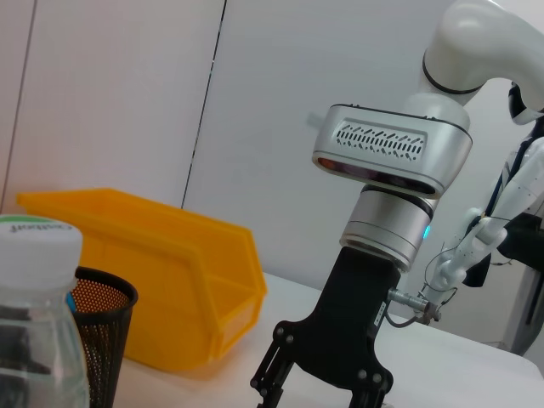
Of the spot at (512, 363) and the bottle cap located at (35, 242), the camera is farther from the spot at (512, 363).
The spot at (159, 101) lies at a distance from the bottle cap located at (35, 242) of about 624 mm.
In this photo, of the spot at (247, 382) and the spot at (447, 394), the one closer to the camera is the spot at (247, 382).
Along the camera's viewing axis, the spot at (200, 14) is 799 mm out.
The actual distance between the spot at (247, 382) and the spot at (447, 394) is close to 225 mm.
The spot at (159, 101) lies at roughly 754 mm from the camera.
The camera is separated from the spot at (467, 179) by 2309 mm.
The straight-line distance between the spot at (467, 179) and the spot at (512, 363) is 1743 mm.
